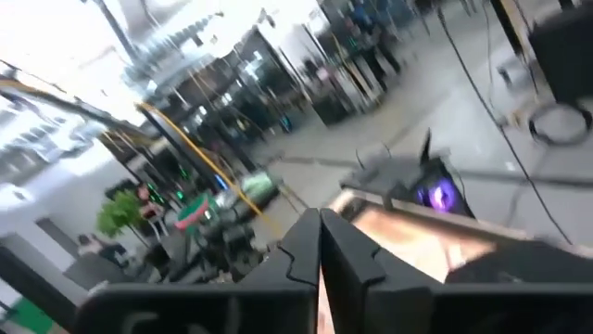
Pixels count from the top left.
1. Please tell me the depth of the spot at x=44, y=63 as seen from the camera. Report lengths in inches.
Roughly 124.3 inches.
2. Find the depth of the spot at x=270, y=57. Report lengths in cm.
Roughly 490.7 centimeters.
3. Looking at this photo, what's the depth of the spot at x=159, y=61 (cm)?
Roughly 440.7 centimeters.
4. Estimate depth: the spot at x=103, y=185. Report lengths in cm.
Roughly 461.8 centimeters.
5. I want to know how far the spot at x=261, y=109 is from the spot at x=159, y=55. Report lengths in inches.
Roughly 68.2 inches.
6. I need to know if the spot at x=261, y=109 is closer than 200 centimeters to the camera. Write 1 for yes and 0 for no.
0
